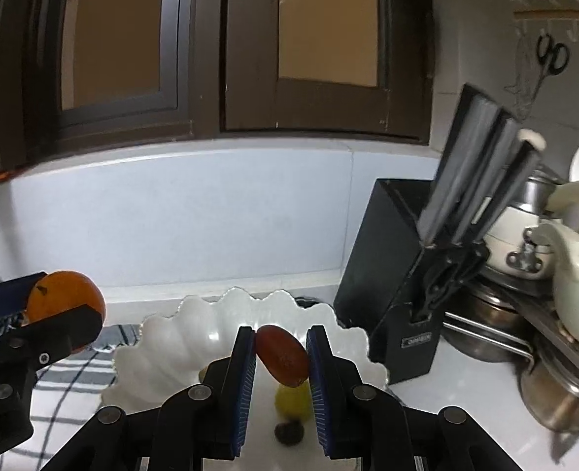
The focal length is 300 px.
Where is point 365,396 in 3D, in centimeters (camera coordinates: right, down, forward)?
(2.0, 4.2, 7.0)

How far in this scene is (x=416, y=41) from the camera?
42.0 cm

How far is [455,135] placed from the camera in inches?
7.32

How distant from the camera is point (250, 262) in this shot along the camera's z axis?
445mm

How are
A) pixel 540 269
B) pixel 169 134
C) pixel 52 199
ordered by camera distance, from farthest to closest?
pixel 169 134 > pixel 52 199 > pixel 540 269

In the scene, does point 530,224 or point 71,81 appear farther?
point 71,81

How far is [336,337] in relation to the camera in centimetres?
34.8

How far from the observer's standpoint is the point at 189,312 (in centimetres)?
36.7

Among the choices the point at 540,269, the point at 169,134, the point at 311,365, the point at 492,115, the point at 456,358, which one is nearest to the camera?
the point at 311,365

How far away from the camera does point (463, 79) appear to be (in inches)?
15.54

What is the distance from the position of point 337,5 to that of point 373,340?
50.4 centimetres

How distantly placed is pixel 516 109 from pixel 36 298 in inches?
23.50

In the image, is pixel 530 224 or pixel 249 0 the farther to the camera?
pixel 249 0

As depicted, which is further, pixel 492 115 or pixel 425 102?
pixel 425 102

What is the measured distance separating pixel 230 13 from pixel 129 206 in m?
0.31

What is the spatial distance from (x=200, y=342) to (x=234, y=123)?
12.17 inches

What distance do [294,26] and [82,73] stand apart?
378 millimetres

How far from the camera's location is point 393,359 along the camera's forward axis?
1.046ft

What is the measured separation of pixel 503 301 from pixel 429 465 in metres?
0.36

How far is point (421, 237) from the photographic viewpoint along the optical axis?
0.25 m

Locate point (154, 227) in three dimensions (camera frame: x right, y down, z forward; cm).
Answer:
(-18.5, -1.2, 38.9)

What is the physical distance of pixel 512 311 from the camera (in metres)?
0.31

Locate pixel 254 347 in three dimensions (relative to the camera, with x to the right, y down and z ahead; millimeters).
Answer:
(-14, 43, 112)
